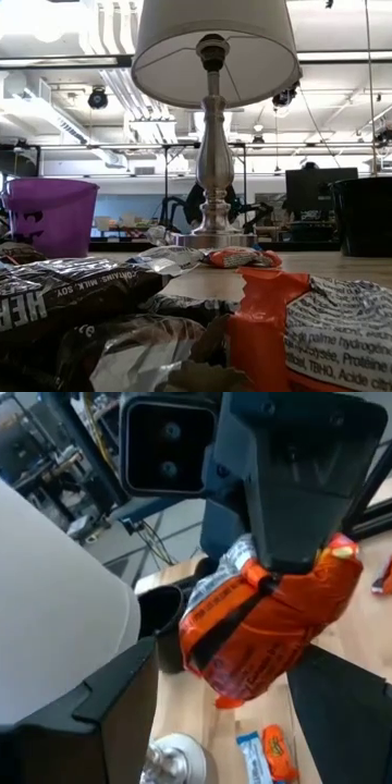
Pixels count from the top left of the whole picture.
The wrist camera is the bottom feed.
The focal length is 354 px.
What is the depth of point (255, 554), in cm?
9.4
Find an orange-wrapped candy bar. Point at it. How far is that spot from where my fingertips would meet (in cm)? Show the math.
Where the fingertips would meet: pixel (224, 653), depth ≈ 11.0 cm
Orange-wrapped candy bar: pixel (276, 621), depth ≈ 9.0 cm
Forward = object depth - fingertip depth = 9.0 - 11.0 = -2.0 cm
Right of the fingertips ≈ 1.1 cm
Down from the fingertips ≈ -1.1 cm
Straight-line distance = √(forward² + right² + down²) = √((-2.0)² + 1.1² + (-1.1)²) = 2.5 cm
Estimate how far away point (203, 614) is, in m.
0.094
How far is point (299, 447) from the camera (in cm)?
12.4
